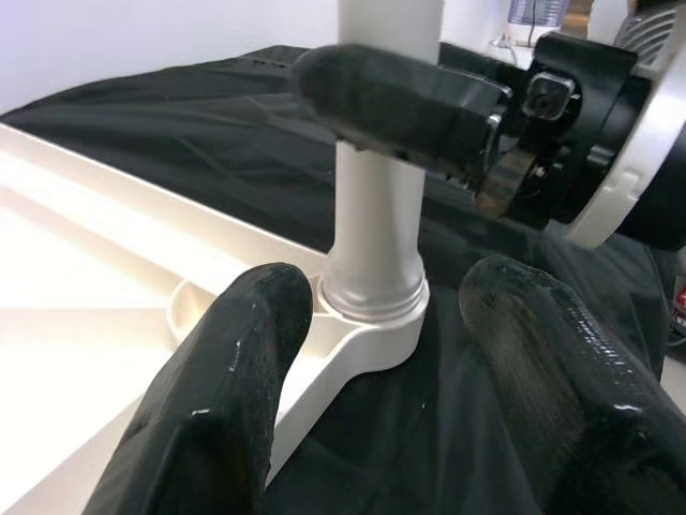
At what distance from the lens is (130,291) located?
24.8 cm

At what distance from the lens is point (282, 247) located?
226mm

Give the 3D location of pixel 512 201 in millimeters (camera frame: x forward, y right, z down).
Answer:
(122, 47, -16)

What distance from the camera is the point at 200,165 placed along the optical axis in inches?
14.53

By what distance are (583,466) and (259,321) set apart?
0.167 ft

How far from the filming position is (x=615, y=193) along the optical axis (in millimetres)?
111

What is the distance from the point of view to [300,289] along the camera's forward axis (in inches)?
3.70

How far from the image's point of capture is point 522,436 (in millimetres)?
70

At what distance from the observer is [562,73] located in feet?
0.369

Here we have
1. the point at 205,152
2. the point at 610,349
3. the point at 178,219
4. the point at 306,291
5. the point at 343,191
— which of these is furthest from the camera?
the point at 205,152

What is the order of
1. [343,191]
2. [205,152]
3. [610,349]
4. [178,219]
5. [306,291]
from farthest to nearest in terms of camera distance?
[205,152]
[178,219]
[343,191]
[306,291]
[610,349]

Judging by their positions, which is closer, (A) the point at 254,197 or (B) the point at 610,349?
(B) the point at 610,349

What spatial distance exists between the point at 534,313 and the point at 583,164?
0.209ft

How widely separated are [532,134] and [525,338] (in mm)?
69

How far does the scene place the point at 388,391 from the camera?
0.209 meters

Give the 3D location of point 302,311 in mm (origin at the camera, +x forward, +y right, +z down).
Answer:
(94, -9, 12)

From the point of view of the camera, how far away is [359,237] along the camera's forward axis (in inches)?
7.48

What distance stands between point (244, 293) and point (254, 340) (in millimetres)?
14

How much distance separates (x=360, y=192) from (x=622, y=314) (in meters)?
0.191

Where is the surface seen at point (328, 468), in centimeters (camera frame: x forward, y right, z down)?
(18.0, -0.7, 8.7)

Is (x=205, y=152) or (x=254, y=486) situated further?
(x=205, y=152)

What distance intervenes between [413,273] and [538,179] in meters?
0.094

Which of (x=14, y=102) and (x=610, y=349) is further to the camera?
(x=14, y=102)
